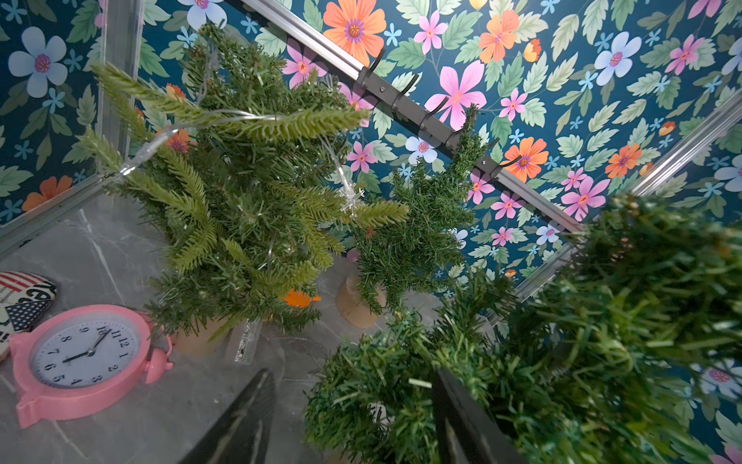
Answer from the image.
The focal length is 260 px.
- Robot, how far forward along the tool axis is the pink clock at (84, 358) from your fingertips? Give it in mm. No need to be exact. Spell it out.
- One hundred thirty-one millimetres
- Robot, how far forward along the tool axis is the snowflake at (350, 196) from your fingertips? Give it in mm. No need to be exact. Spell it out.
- One hundred forty-eight millimetres
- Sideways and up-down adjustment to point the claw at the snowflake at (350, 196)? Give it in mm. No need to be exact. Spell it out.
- Seven millimetres to the left; fifteen millimetres up
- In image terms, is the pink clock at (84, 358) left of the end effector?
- Yes
